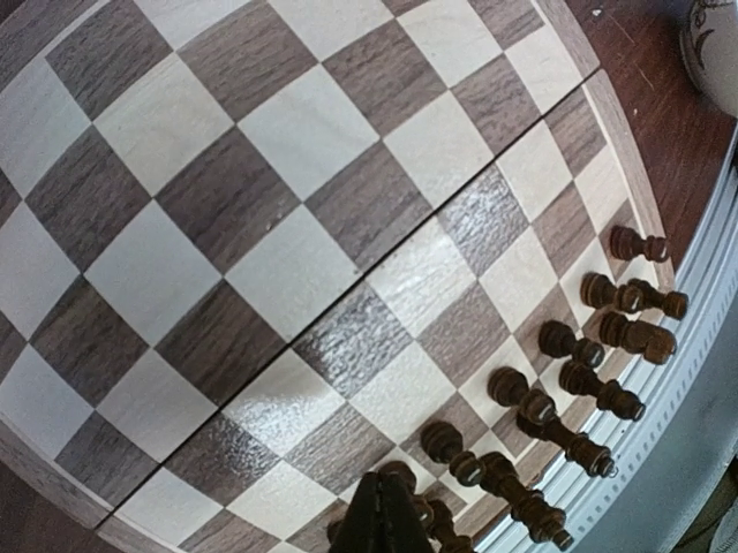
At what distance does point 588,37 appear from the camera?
0.531 feet

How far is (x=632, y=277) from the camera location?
16.9cm

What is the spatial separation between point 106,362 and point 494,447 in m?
0.15

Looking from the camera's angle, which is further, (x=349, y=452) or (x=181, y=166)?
(x=349, y=452)

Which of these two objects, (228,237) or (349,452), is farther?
(349,452)

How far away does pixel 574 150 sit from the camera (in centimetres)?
13.8

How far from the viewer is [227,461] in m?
0.11

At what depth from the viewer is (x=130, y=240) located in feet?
0.30

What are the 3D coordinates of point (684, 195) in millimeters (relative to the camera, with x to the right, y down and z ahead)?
(221, -68, 217)

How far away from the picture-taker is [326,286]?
0.375 feet

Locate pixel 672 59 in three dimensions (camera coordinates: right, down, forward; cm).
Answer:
(21.3, -16.7, 19.3)

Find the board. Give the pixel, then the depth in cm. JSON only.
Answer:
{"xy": [288, 230], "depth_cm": 10.7}

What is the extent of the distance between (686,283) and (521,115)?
0.22 metres

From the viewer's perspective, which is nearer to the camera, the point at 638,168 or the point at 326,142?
the point at 326,142

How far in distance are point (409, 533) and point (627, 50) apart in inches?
10.48

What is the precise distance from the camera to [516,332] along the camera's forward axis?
0.14 metres

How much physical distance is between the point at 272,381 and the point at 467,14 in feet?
0.46

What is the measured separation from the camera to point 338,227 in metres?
0.11
